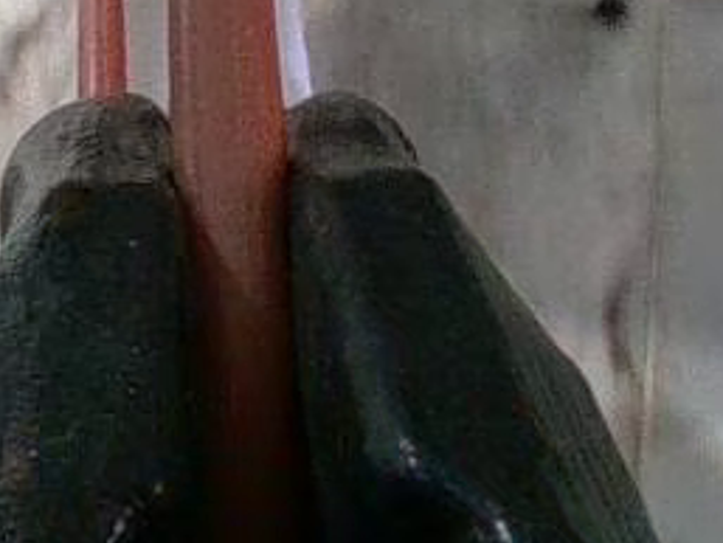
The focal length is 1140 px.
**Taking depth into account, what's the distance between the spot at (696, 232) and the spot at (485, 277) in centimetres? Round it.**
88 cm.

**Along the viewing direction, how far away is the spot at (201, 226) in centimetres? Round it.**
8 cm.

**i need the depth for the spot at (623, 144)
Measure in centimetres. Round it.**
95 cm.

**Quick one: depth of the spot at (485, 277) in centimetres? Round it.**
7 cm.

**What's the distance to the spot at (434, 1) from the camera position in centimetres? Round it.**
101 cm.

